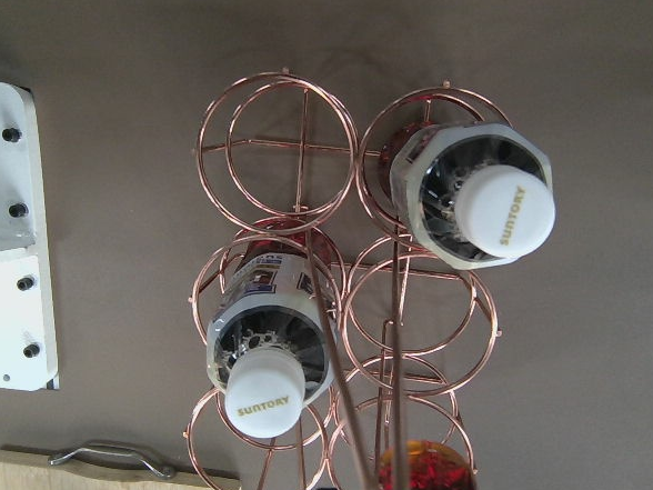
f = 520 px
How far is pixel (x=639, y=475) from me, looking through this camera? (in centimetres) Just the number.
41.1
how far is pixel (x=14, y=220) from pixel (x=188, y=43) in real life
(in centimetres) Just the number.
19.4
In the actual world, pixel (x=129, y=290) is how far from pixel (x=199, y=217)? (in centimetres) Just the number.
8.9
Tell me how far into the scene pixel (x=129, y=290) sits, measured from the camera. (in centimetres) Just the number.
42.9
What's the spatial distance between pixel (x=639, y=475) and pixel (x=197, y=122)? (in centimetres) Just the number.
44.6
What's the depth of pixel (x=188, y=43) in this frame? (in centimetres) Just the number.
38.1
